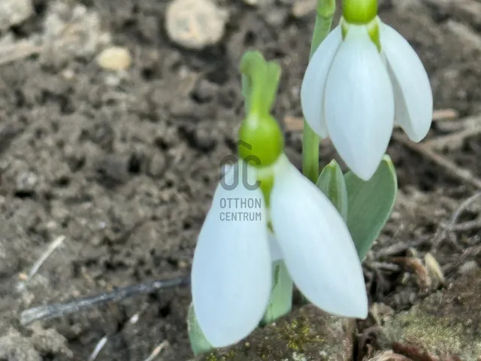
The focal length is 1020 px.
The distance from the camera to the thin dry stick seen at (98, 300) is 168 millimeters.
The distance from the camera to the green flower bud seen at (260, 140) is 119 millimeters.
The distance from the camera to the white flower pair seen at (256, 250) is 119 millimeters.
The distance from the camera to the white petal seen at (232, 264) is 119 millimeters.
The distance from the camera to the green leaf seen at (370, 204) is 148 millimeters.
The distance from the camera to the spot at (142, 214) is 192 millimeters.
